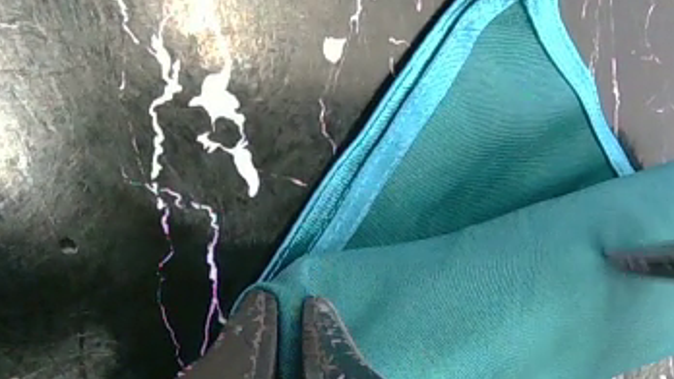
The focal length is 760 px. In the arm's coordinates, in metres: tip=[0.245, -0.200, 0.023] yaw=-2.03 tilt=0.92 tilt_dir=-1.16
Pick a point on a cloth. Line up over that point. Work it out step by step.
Cloth: at (454, 233)
Spot straight below the gripper: (295, 313)
Gap right in the image ~ 0.053 m
Gap up in the image ~ 0.008 m
Image right, in the arm's axes = (cos(yaw), sin(yaw)) = (cos(-2.03), sin(-2.03)) = (-0.443, -0.896)
Image up, in the arm's axes = (-sin(yaw), cos(yaw)) = (0.896, -0.443)
Move = gap right * image right + gap up * image up = 0.053 * (-0.443, -0.896) + 0.008 * (0.896, -0.443) = (-0.016, -0.051) m
Target = tip + move = (0.245, -0.200) + (-0.016, -0.051) = (0.229, -0.251) m
Distance to move = sqrt((-0.016)**2 + (-0.051)**2) = 0.053 m
Lined up already (within 0.02 m)? 0.053 >= 0.02, so no
